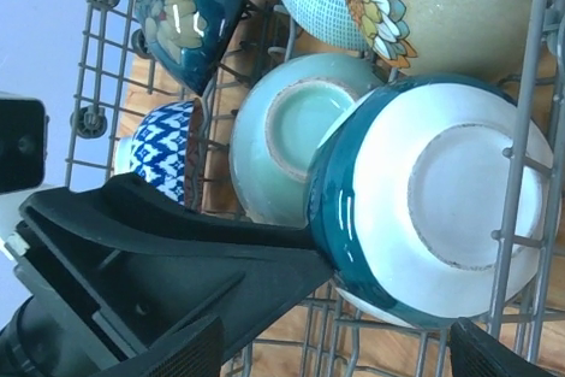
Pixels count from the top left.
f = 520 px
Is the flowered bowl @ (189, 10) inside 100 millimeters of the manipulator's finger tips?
nope
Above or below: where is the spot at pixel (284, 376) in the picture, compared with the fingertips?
In the picture, the spot at pixel (284, 376) is below the fingertips.
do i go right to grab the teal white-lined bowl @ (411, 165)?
yep
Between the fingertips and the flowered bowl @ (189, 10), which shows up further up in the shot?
In the shot, the flowered bowl @ (189, 10) appears further up.
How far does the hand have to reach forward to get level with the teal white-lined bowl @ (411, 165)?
The gripper's remaining advance to be level with the teal white-lined bowl @ (411, 165) is 7.0 centimeters.
